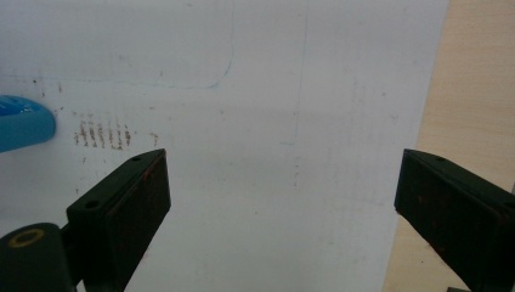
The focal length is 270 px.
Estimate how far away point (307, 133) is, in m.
0.267
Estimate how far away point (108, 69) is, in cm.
27.9
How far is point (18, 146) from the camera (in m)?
0.279
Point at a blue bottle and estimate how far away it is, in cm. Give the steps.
Location: (27, 122)
Edges: (27, 100), (27, 145)
Apparent size = 145 - 100 = 45 px
True size: about 5.1 cm
Depth = focal length * true size / apparent size = 270 * 5.1 / 45 = 30.6 cm
